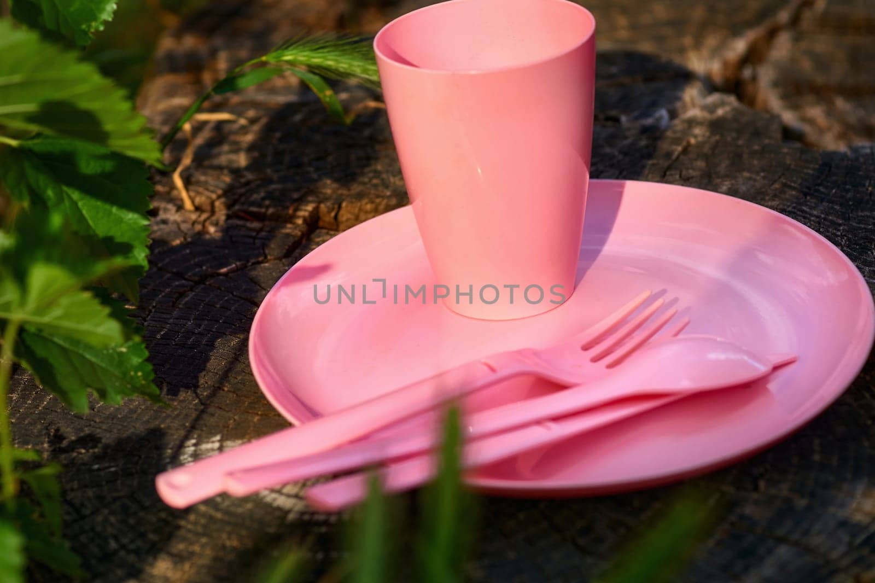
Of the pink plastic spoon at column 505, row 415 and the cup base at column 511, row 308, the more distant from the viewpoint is the cup base.
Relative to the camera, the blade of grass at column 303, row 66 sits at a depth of 0.625 m.
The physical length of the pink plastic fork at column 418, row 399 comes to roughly 0.171 m.
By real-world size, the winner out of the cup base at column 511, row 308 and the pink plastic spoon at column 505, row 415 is the pink plastic spoon.
